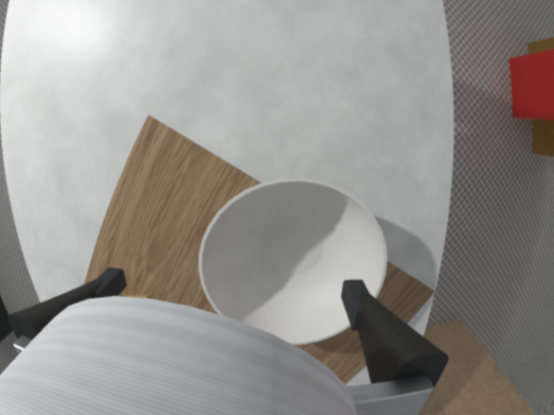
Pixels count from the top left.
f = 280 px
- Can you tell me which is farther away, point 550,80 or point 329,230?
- Point 550,80.
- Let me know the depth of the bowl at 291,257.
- 11.8 in.
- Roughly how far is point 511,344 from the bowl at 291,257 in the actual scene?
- 83.3 in.
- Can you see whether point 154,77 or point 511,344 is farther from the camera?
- Point 511,344.
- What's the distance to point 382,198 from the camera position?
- 11.3 in.
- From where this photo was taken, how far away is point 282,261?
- 11.8 in.
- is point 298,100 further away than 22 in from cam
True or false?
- False.
